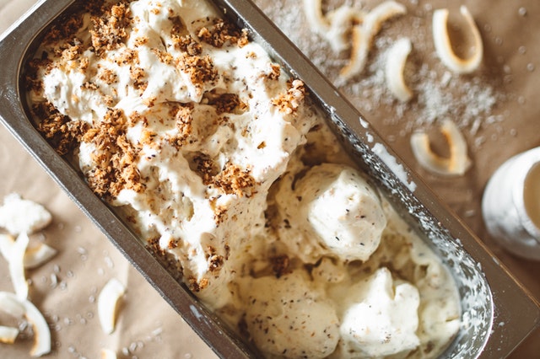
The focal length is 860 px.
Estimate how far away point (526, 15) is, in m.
0.489
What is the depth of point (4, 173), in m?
0.475
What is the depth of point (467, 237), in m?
0.382
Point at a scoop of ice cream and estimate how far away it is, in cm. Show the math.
Position in the image: (341, 211)
Edge pixels: (311, 168), (371, 253)
Span in pixels = √((371 - 311)² + (253 - 168)²) = 104 px
Physical span ≈ 4.8 cm
Distance = focal length × physical span / span in pixels = 860 × 4.8 / 104 = 39.7 cm
